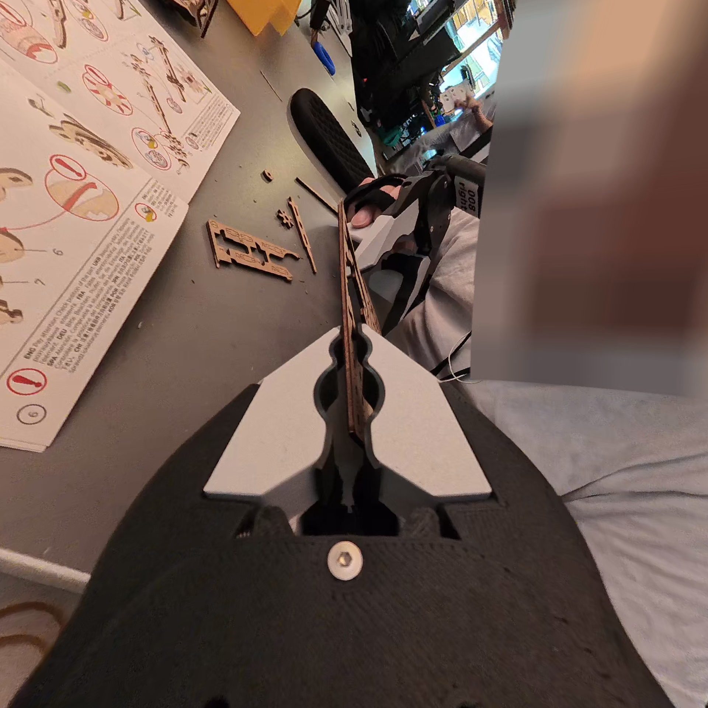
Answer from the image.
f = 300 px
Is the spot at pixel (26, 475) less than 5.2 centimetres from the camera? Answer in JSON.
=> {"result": false}
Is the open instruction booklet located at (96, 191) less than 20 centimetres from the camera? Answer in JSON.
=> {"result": true}
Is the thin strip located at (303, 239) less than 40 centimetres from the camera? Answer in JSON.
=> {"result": true}
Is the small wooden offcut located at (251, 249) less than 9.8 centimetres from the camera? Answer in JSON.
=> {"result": false}
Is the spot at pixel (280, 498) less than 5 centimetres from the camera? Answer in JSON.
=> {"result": false}
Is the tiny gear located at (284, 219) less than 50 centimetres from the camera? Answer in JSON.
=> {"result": true}
